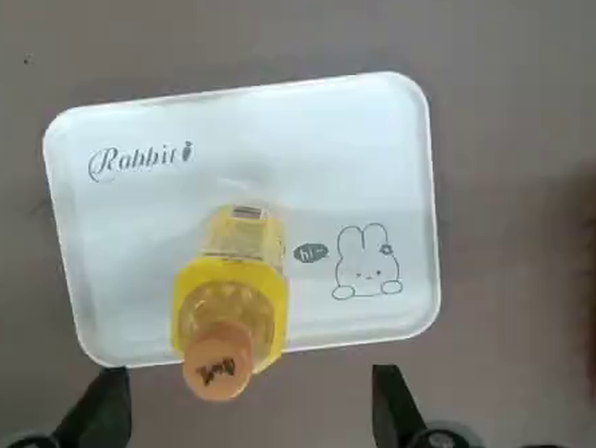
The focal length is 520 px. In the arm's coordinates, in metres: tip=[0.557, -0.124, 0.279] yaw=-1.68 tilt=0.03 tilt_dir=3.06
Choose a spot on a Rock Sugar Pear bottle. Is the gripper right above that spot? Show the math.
Rock Sugar Pear bottle: at (232, 303)
Spot straight below the gripper: (268, 261)
Offset right in the image ≈ -0.015 m
Offset up in the image ≈ -0.009 m
Image right, in the arm's axes = (cos(yaw), sin(yaw)) = (cos(-1.68), sin(-1.68)) = (-0.109, -0.994)
Image up, in the arm's axes = (-sin(yaw), cos(yaw)) = (0.994, -0.109)
Move = offset right × image right + offset up × image up = -0.015 × (-0.109, -0.994) + (-0.009) × (0.994, -0.109) = (-0.007, 0.016) m
Goal = tip + move = (0.557, -0.124) + (-0.007, 0.016) = (0.550, -0.108) m
Distance to move = √((-0.007)² + 0.016²) = 0.017 m
Lined up (within 0.02 m)? 0.017 < 0.02, so yes
